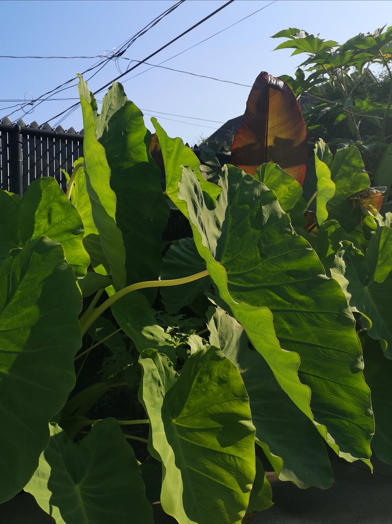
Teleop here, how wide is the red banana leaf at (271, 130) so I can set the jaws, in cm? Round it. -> 28
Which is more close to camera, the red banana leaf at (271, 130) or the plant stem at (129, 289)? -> plant stem
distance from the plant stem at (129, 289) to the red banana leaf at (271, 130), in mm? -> 818
